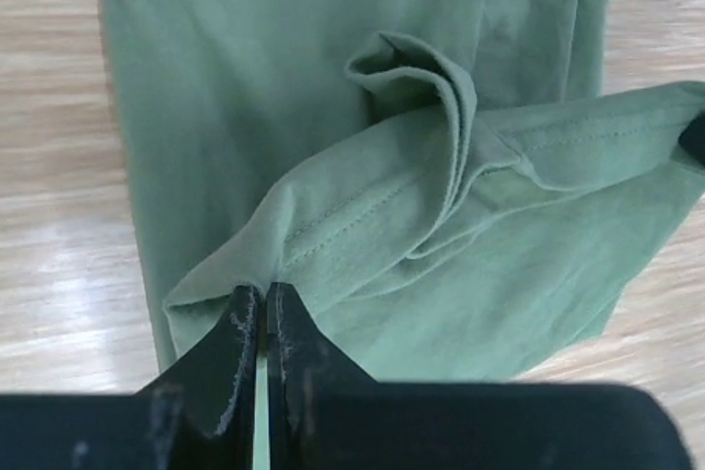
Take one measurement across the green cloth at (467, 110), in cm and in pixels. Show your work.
Physical size ≈ 19.1 cm
Edges: (120, 110), (704, 110)
Size in the image = 704 - 120 = 584 px
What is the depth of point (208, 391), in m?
0.080
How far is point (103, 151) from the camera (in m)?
0.211
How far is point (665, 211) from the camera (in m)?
0.221
